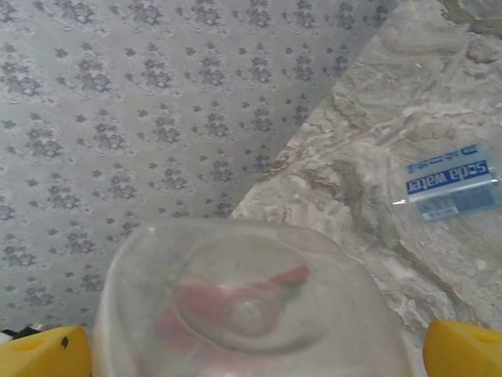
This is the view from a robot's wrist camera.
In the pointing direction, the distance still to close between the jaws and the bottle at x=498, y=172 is 25.0 cm.
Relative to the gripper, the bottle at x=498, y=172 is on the right.
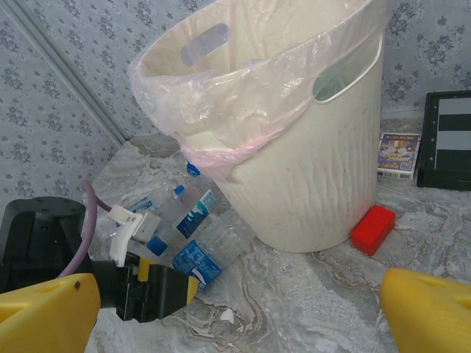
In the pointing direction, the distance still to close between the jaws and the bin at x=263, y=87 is 15.1 cm.
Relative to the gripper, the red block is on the right.
